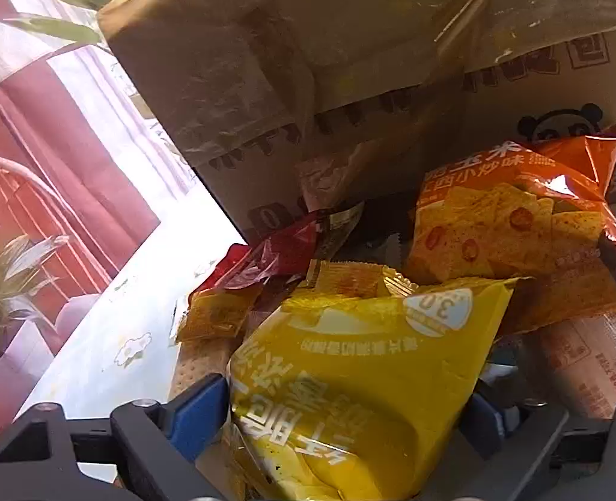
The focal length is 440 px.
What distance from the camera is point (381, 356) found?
0.364ft

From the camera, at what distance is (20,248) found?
1.577 ft

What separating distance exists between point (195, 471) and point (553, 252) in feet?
0.397

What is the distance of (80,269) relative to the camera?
21.57 inches

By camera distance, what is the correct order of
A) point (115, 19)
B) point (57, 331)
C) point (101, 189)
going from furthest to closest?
point (101, 189) > point (57, 331) > point (115, 19)

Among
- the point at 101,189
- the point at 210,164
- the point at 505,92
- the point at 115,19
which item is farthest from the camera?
the point at 101,189

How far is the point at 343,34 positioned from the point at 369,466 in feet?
0.626

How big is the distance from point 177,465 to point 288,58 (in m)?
0.210

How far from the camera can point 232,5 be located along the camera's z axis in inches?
8.31

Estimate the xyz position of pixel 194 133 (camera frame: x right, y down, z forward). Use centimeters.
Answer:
(-7.6, -7.8, 28.7)

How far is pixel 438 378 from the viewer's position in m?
0.105

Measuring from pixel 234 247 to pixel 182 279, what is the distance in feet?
0.315

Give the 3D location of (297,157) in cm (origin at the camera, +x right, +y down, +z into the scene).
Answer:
(-0.7, -5.7, 27.3)

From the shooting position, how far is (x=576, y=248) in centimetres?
12.3

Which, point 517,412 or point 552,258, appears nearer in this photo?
point 517,412

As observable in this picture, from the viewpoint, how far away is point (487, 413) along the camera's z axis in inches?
3.65

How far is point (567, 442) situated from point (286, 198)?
24.5 cm

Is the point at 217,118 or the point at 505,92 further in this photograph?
the point at 217,118

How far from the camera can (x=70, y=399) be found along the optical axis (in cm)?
36.7

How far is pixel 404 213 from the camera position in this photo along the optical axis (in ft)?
0.895

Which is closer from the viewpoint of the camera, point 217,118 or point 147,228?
point 217,118

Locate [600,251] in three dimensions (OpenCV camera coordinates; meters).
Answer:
(0.088, -0.001, 0.116)

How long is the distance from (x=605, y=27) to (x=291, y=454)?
0.213m
